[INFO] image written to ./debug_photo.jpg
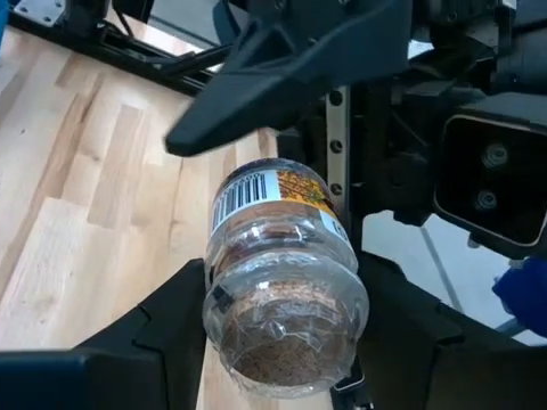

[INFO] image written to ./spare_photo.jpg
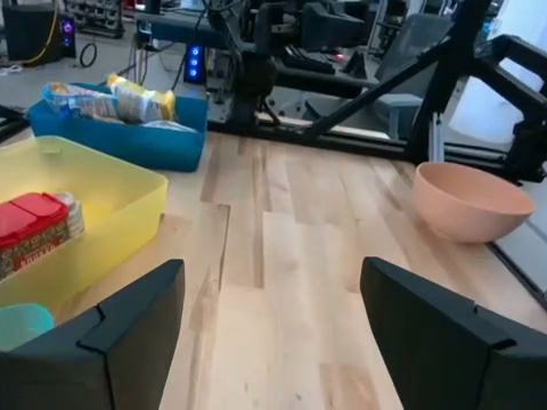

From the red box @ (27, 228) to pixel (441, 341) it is 11.0 inches.
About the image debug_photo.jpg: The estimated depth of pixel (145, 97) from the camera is 21.2 inches.
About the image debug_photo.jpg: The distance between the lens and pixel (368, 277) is 3.6 inches.
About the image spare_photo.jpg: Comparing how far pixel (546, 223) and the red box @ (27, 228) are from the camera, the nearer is the red box @ (27, 228).
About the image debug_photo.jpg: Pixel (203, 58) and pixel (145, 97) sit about 4.3 inches from each other.
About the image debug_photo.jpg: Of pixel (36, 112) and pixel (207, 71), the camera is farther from pixel (207, 71).
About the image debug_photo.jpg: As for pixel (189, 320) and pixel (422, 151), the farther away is pixel (422, 151).
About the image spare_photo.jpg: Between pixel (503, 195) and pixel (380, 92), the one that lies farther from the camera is pixel (380, 92).
